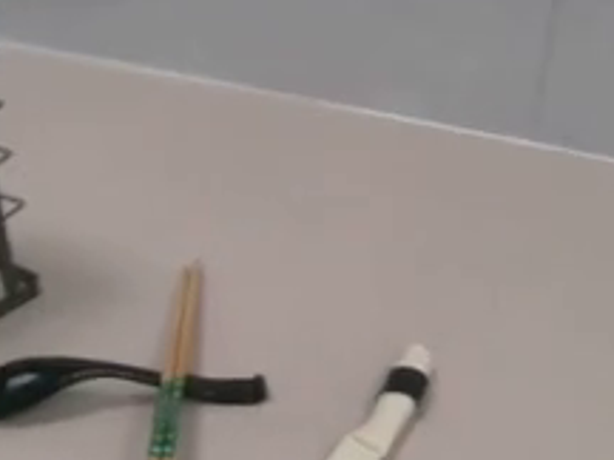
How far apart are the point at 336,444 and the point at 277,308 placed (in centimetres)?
14.1

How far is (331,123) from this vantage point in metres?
0.92

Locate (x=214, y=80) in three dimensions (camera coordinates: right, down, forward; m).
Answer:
(-0.106, -0.161, 1.022)

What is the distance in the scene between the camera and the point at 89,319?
1.900 ft

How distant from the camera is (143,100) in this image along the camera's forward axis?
95.6 cm

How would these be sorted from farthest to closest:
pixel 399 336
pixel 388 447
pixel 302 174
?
pixel 302 174
pixel 399 336
pixel 388 447

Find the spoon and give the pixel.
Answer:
(15, 387)

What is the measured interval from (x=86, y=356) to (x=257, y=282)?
0.14 meters

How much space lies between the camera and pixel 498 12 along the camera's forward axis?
2.851 feet

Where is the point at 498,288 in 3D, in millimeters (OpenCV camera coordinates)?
(127, 41, 643)

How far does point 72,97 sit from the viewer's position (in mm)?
955

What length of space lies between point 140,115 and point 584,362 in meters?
0.52

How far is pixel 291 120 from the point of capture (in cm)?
92.4

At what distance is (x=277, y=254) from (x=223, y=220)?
6.8 cm

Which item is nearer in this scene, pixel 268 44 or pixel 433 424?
pixel 433 424

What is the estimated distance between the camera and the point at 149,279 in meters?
0.63

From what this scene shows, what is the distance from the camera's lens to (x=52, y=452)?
46.2 cm

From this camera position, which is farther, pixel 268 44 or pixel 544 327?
pixel 268 44
